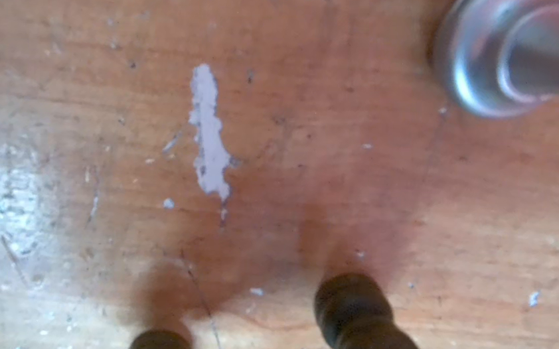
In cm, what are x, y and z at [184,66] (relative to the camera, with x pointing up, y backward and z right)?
(1.9, -8.2, -1.8)

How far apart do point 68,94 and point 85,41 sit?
0.010 metres

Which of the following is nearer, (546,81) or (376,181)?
(546,81)

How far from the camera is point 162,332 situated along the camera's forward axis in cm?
10.9

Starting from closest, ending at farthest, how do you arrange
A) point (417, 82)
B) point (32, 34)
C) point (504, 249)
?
point (32, 34), point (417, 82), point (504, 249)

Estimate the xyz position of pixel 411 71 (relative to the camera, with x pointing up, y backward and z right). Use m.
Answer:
(0.019, -0.096, 0.025)

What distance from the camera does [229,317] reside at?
0.369ft

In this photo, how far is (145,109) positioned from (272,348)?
6.8cm

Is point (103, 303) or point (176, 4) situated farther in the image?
point (103, 303)

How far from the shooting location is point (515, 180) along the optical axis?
0.377 feet

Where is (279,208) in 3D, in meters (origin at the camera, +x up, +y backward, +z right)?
(-0.007, -0.102, -0.001)

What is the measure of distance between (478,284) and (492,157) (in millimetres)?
33

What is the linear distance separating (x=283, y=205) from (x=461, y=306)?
5.5 cm

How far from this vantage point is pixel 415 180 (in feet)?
0.354

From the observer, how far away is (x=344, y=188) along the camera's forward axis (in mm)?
104

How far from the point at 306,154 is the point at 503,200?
0.156 ft

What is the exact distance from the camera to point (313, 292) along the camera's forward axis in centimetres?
11.5

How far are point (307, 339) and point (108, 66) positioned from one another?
0.266 ft

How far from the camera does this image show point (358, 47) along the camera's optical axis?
0.297ft

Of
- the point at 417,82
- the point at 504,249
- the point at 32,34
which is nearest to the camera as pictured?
the point at 32,34

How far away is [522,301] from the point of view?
0.133 metres

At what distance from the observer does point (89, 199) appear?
8.9 cm

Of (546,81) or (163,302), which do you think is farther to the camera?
(163,302)
